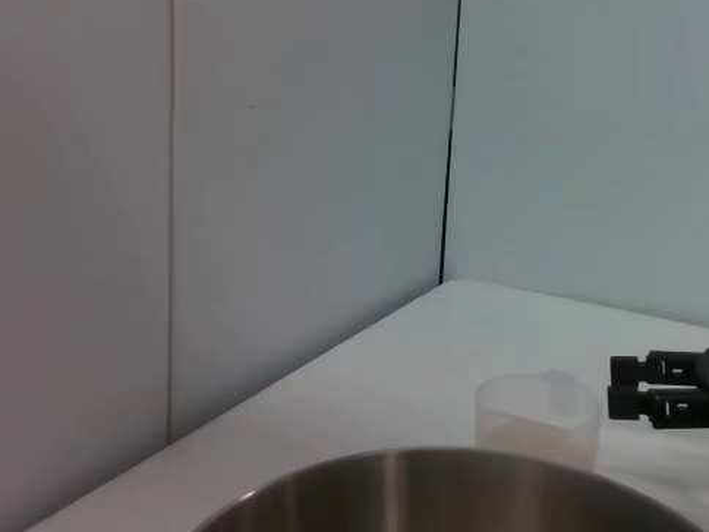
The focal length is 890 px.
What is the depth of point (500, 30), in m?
0.884
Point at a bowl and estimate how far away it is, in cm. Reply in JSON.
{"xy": [412, 488], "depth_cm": 40.9}
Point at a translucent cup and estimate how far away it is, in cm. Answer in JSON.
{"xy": [535, 403], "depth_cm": 52.1}
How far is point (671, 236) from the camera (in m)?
0.860
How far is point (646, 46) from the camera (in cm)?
83.5
